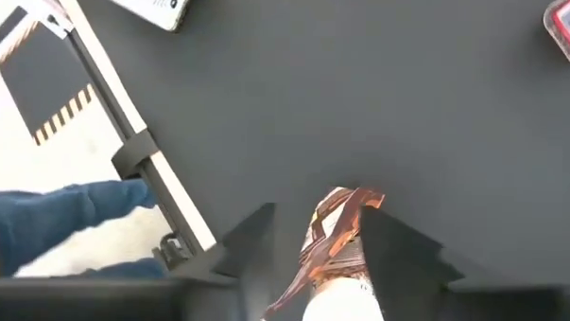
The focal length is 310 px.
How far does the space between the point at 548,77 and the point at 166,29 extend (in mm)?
309

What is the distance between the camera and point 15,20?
1505 millimetres

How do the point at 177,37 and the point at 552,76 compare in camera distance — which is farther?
the point at 177,37

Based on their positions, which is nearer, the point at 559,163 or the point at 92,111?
the point at 559,163

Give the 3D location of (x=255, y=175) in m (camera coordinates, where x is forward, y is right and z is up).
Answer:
(0.276, -0.026, -0.014)

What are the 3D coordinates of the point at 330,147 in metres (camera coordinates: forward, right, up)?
(0.256, 0.038, 0.011)

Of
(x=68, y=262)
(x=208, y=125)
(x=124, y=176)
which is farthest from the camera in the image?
(x=68, y=262)

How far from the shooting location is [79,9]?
329 mm

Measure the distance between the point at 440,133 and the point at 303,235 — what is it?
137 millimetres

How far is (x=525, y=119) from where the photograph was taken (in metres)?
0.21

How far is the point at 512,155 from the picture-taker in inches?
8.58

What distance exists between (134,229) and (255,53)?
119.3cm

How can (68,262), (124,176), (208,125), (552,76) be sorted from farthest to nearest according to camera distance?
1. (68,262)
2. (124,176)
3. (208,125)
4. (552,76)

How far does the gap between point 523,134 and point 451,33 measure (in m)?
0.09

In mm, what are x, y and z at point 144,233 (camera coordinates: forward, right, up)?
(1232, -561, -290)

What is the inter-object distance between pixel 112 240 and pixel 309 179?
1302 mm

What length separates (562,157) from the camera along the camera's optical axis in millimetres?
209

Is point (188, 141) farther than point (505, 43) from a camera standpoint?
Yes

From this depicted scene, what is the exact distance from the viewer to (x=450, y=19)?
0.23m

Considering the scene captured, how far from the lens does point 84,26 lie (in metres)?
0.33

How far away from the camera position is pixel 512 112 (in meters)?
0.22

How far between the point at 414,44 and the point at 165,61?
225 mm

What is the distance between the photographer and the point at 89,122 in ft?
4.53
